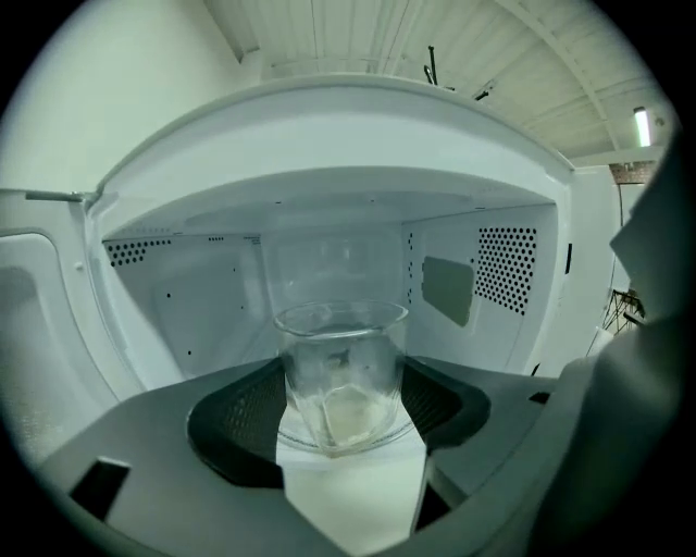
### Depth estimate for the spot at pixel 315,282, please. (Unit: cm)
roughly 32.4 centimetres

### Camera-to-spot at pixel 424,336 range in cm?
roughly 25.9 centimetres

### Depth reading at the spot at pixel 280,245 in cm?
roughly 30.3 centimetres

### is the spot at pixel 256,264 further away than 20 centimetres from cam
yes

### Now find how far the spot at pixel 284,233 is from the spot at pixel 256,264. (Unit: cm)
roughly 8.0 centimetres

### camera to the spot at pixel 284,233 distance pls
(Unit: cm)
roughly 29.6 centimetres

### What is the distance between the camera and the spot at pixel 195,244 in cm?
roughly 13.6 centimetres

